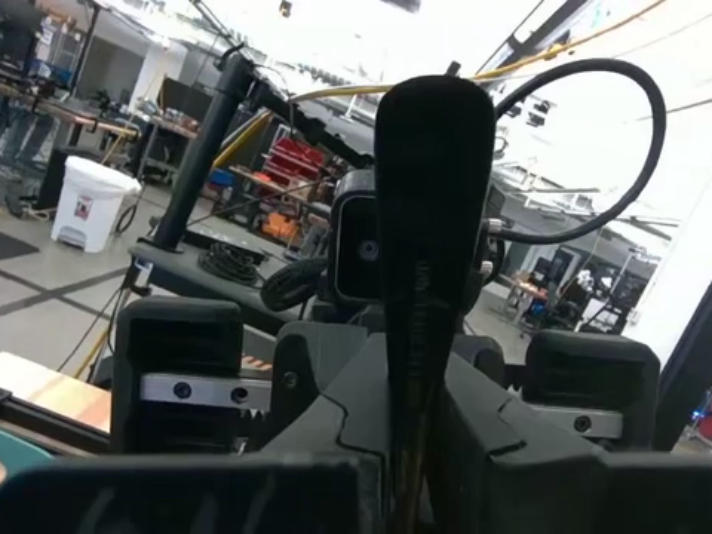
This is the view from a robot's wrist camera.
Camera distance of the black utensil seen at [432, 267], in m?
0.07 m.
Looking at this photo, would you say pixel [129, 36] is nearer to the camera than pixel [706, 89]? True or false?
False.
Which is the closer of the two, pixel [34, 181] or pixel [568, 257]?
Pixel [34, 181].
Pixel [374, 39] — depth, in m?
4.20 m.
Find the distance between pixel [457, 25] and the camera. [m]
3.81 m.
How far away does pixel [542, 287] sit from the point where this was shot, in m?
4.98 m.
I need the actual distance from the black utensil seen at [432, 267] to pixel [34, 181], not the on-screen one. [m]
4.78 m.
